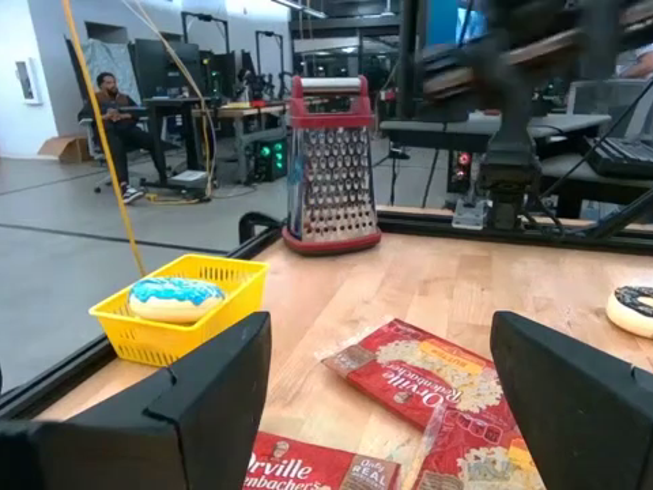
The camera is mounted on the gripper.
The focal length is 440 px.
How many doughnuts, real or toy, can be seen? Two doughnuts
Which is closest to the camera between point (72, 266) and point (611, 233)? Point (611, 233) sits closer.
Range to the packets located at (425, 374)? I'd say 0.36 m.
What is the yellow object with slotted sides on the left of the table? It is a small yellow plastic basket.
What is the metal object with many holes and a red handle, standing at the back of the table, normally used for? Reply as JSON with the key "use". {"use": "grating food such as cheese or vegetables"}
